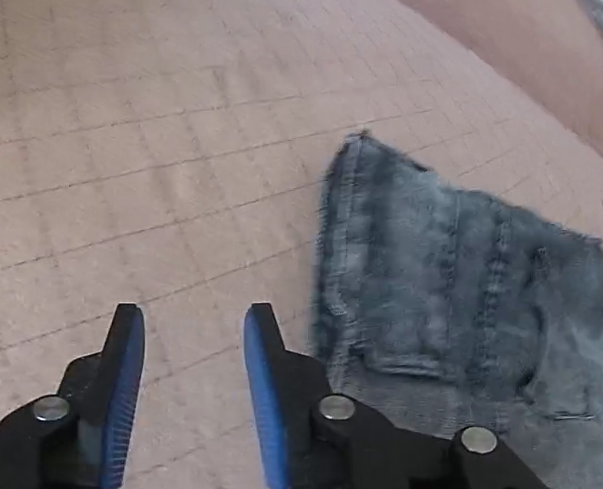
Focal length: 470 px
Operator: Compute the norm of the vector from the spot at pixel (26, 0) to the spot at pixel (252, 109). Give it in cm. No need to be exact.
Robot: Looks like 18 centimeters.
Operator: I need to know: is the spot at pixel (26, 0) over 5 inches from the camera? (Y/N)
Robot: Y
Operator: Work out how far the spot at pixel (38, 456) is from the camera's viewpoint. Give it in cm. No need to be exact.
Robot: Estimated at 6 centimeters.
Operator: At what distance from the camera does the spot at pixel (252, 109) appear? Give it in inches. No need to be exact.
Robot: I'd say 12 inches.
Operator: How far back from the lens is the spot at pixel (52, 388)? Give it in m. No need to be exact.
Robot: It's roughly 0.17 meters from the lens.
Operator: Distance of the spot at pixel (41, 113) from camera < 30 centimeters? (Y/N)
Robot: Y
